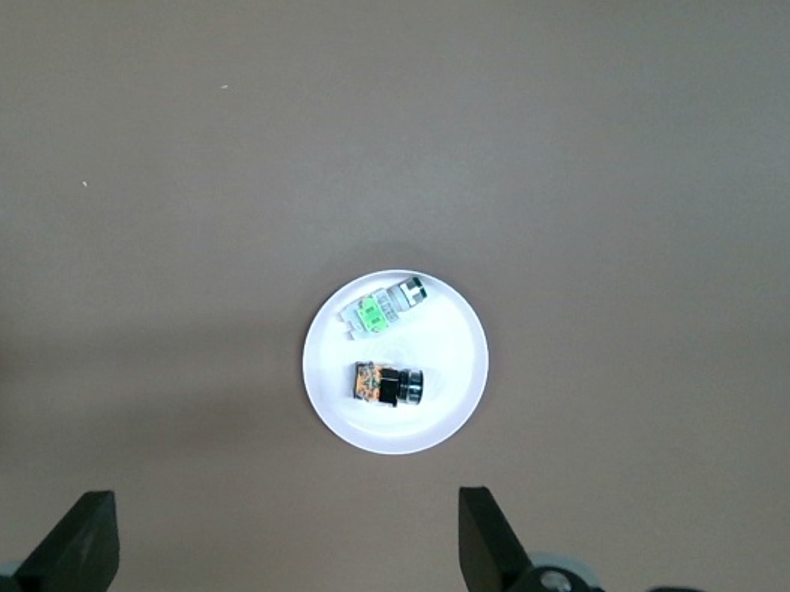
How far must the jaws travel forward to reach the level of the plate at x=436, y=337? Answer: 42.1 centimeters
Determine if the plate at x=436, y=337 is positioned left of the end effector. Answer: no
